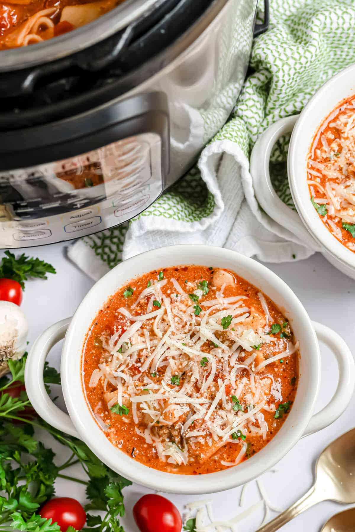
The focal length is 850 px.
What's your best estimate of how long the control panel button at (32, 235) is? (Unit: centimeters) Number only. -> 1.9
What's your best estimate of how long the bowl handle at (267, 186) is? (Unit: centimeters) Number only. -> 6.3
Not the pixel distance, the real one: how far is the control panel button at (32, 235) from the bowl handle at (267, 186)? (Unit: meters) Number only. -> 0.130
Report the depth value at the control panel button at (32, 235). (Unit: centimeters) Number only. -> 42.3
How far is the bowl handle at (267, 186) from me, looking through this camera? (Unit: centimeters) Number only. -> 46.3
